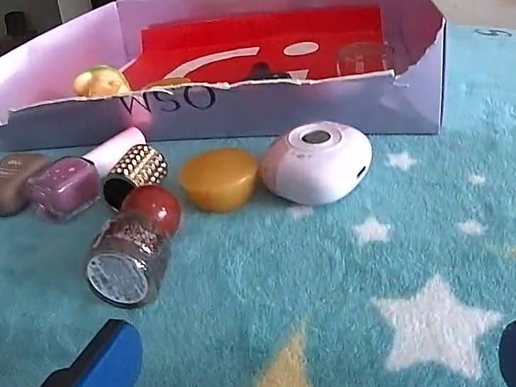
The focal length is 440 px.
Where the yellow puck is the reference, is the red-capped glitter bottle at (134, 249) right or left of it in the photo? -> left
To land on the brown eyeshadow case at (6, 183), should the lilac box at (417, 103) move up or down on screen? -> down
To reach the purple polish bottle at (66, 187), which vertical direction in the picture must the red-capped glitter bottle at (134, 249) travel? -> up
